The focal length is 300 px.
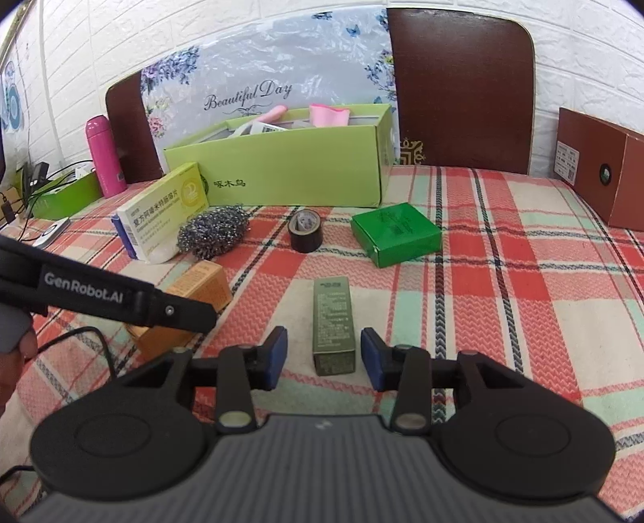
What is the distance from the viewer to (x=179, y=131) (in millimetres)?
500

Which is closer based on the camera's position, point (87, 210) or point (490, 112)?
point (490, 112)

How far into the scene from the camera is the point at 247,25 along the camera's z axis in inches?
14.60

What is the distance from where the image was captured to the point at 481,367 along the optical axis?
79 millimetres

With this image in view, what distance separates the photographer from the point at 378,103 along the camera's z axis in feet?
1.27

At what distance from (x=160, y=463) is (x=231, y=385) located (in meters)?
0.03

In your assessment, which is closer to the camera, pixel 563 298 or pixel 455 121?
pixel 563 298

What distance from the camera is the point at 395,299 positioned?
0.678 ft

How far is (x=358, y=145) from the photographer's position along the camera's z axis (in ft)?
0.89

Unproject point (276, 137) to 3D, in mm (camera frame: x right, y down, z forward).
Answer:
(-48, -128, 290)

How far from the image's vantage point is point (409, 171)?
1.250ft

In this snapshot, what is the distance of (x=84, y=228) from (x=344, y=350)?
0.52 metres

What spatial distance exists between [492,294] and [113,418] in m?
0.23

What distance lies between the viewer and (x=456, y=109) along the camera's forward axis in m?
0.36

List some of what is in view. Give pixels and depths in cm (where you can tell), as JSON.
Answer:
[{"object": "brown box", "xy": [600, 168]}, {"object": "pink bottle", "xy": [105, 156], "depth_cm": 52.1}, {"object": "olive-green box", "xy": [333, 326], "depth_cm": 14.8}, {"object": "steel scourer", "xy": [213, 235], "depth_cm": 25.0}, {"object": "black tape roll", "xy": [306, 231], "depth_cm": 26.1}, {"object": "bright green box", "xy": [397, 233], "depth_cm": 24.1}]

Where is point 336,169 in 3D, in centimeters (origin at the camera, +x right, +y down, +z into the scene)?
(1.5, -9.4, 29.6)

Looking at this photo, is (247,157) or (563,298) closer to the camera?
(563,298)

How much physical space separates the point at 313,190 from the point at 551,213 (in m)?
0.27
